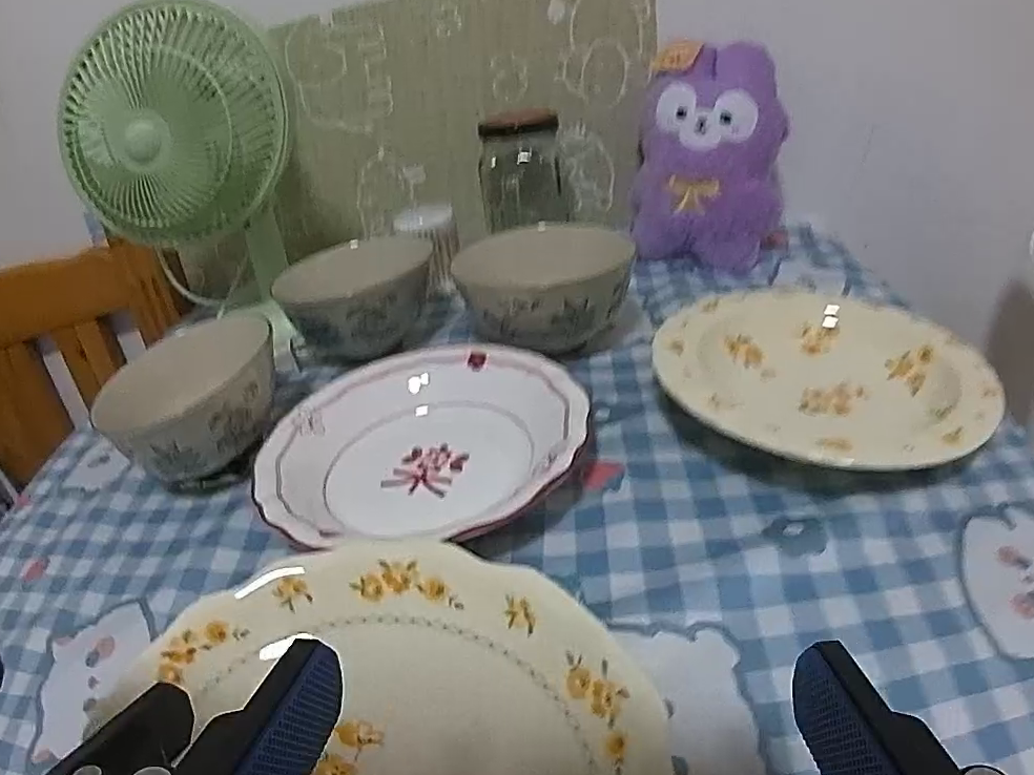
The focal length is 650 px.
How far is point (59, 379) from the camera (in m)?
0.715
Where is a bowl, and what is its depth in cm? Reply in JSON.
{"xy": [550, 286], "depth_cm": 36.6}
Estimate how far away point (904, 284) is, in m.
0.673
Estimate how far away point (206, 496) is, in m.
0.354
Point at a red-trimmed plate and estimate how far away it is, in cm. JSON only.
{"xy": [439, 442], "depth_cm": 35.9}
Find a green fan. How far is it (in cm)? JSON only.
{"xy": [177, 116], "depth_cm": 35.1}
